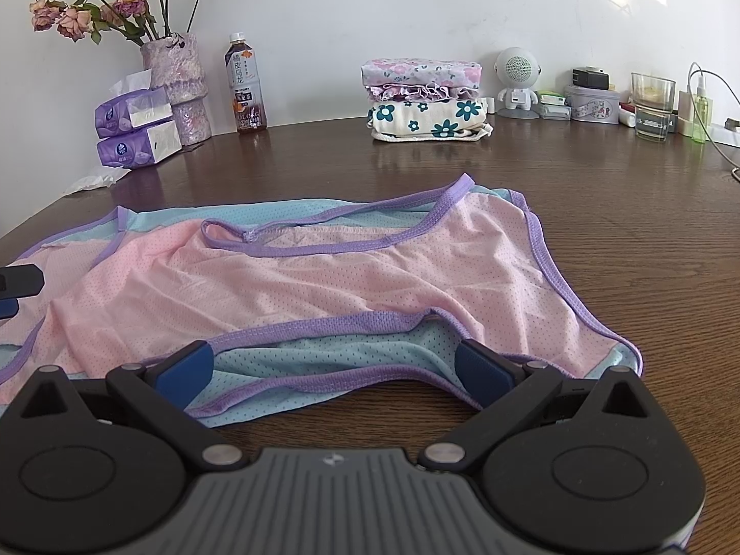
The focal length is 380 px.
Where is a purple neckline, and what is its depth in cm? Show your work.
Location: (447, 197)
Endpoints: (216, 248), (454, 205)
Span in pixels = √((454 − 216)² + (248 − 205)²) = 242 px
True span ≈ 17.3 cm
Depth = focal length × true span / span in pixels = 380 × 17.3 / 242 = 27.2 cm
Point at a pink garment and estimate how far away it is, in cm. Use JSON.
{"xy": [166, 291], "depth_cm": 23.2}
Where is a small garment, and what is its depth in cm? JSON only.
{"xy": [393, 121], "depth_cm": 49.8}
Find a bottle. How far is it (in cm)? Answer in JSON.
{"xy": [240, 59], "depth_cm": 66.5}
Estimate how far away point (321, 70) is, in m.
0.710
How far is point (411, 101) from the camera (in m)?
0.490
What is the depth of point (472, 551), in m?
0.034
